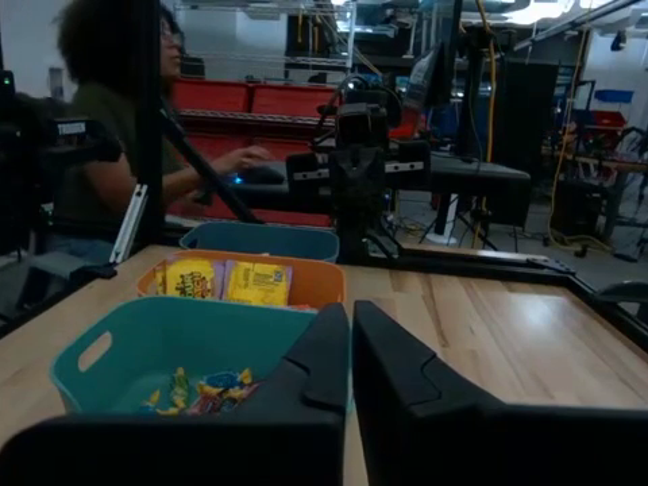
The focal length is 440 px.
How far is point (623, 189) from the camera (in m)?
4.335
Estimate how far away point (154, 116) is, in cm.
73.4
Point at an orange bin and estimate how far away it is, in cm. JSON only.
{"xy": [316, 276], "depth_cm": 51.3}
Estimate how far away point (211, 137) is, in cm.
276.4
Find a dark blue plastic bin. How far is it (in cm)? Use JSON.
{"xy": [305, 243], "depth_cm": 65.2}
